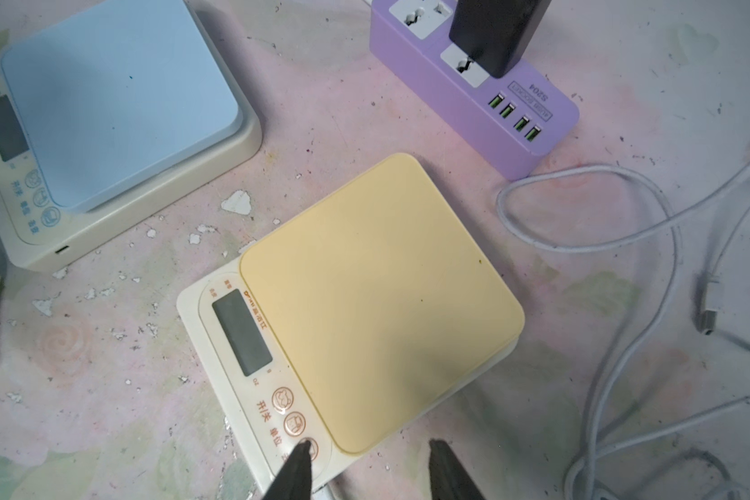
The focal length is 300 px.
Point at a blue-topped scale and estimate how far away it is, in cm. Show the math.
Location: (123, 96)
Endpoints: (27, 139), (207, 46)
Size in pixels = √((207 - 27)² + (139 - 46)²) = 203 px
Real size ≈ 12.5 cm
Depth = focal length · real size / size in pixels = 300 · 12.5 / 203 = 18.5 cm
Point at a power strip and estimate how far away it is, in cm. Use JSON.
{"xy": [511, 115], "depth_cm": 19.9}
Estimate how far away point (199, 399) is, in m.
0.195
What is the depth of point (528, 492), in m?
0.186
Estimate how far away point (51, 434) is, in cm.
19.1
